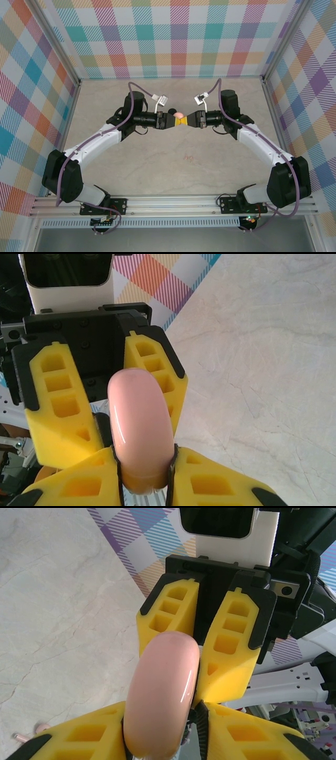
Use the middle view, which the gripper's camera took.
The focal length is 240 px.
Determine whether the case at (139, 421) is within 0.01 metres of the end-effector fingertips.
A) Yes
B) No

B

